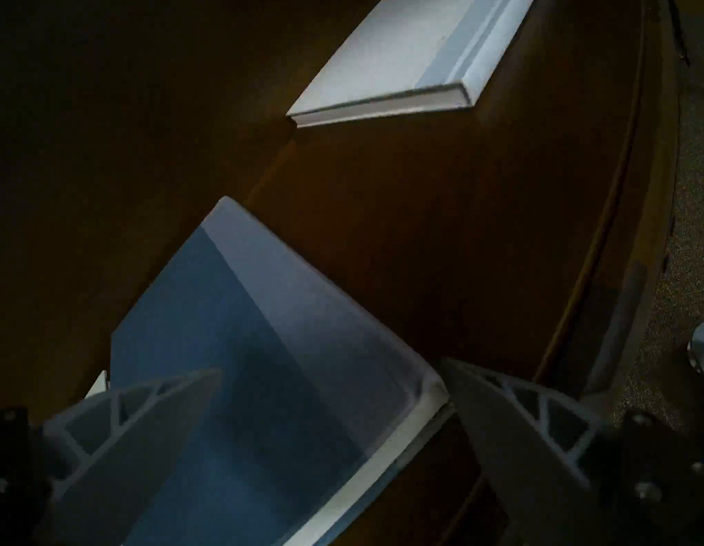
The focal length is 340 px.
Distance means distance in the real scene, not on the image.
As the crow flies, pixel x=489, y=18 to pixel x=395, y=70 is 7.4 cm.
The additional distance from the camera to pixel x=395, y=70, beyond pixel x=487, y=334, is 11.2 cm.
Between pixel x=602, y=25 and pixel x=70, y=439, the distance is 31.7 cm.
